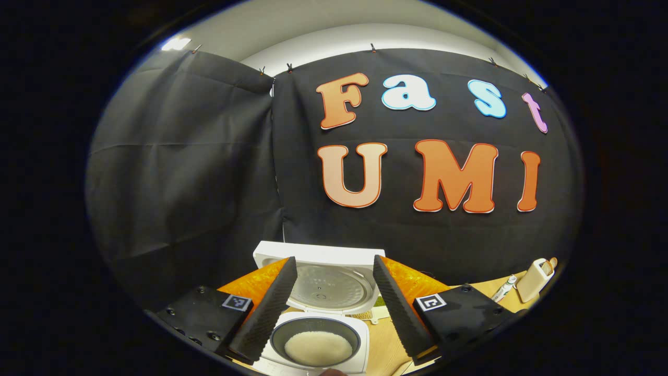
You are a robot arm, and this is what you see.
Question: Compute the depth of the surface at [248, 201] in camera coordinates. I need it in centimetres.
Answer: about 77.8 centimetres

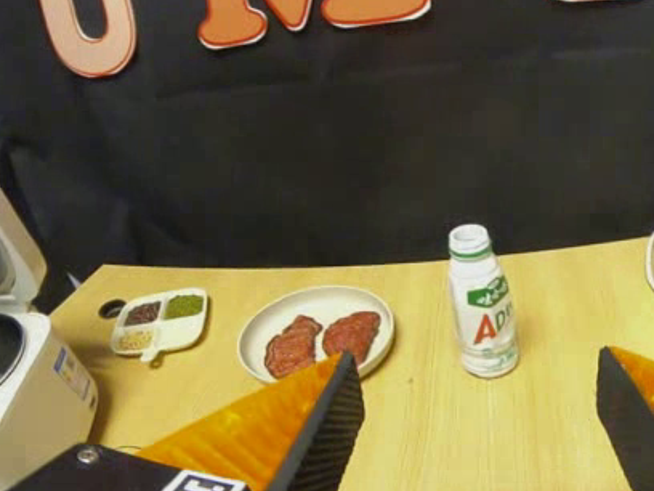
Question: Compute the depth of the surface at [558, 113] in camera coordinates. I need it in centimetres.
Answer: about 61.2 centimetres

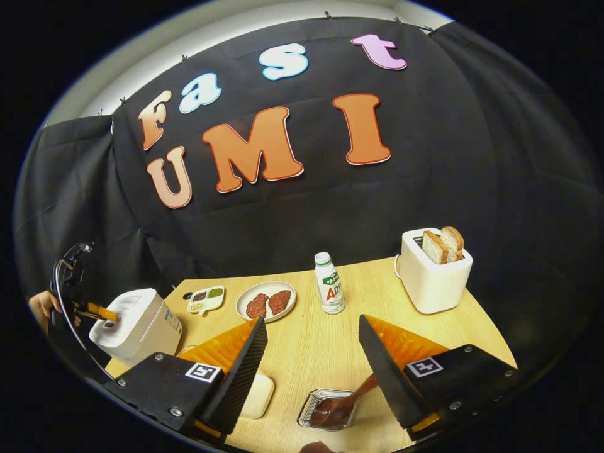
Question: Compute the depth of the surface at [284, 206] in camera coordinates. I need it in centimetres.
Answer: about 73.4 centimetres

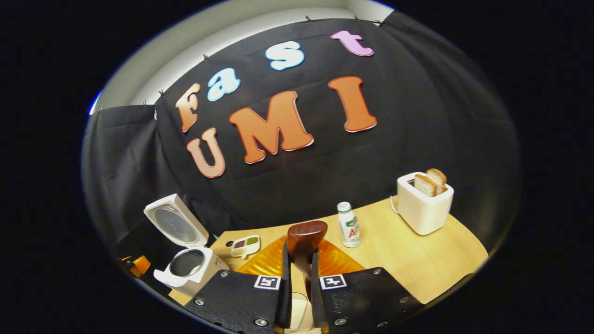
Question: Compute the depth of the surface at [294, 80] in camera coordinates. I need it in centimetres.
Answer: about 57.0 centimetres

